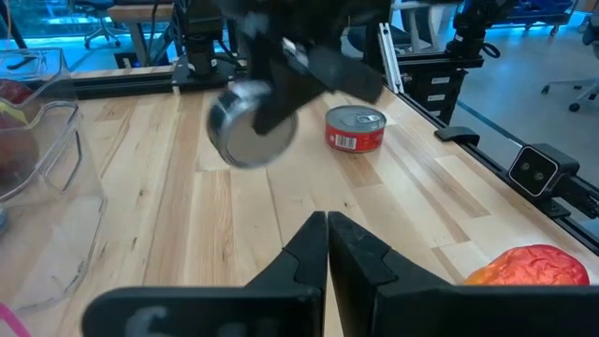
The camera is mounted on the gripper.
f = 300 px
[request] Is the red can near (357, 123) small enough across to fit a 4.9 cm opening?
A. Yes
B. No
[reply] B
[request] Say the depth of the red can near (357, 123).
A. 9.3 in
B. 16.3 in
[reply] B
